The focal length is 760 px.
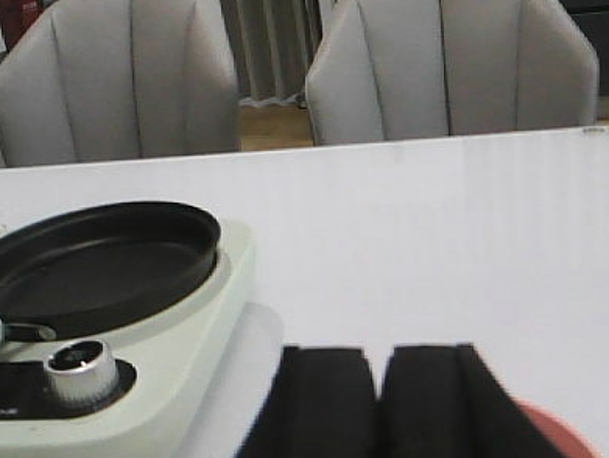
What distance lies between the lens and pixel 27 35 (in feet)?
4.869

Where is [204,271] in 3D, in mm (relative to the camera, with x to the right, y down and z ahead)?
(-63, 27, 497)

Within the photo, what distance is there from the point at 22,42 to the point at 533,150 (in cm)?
105.4

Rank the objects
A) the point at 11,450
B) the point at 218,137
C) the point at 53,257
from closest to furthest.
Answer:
1. the point at 11,450
2. the point at 53,257
3. the point at 218,137

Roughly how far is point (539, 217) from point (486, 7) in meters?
0.703

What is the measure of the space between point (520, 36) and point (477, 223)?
26.54 inches

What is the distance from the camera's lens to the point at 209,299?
0.479 meters

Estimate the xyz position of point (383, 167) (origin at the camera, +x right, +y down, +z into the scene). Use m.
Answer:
(0.084, -0.065, 0.807)

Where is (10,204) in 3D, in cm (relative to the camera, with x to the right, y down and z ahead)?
(-30.1, -2.6, 82.0)

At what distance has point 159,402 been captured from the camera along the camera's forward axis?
386 millimetres

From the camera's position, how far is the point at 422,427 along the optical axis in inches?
3.68

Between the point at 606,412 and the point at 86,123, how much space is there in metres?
1.311

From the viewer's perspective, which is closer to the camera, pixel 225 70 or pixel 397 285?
pixel 397 285

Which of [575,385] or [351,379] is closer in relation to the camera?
[351,379]

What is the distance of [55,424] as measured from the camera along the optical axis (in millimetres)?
383

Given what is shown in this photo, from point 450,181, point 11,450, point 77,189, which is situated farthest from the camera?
point 77,189

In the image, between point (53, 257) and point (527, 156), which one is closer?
point (53, 257)

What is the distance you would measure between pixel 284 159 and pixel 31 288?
0.391 metres

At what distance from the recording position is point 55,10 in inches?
58.96

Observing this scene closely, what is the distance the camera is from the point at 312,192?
30.12 inches

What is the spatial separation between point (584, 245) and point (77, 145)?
3.905 ft

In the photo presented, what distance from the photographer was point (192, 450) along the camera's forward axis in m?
0.439

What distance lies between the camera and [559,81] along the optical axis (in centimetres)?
114.7
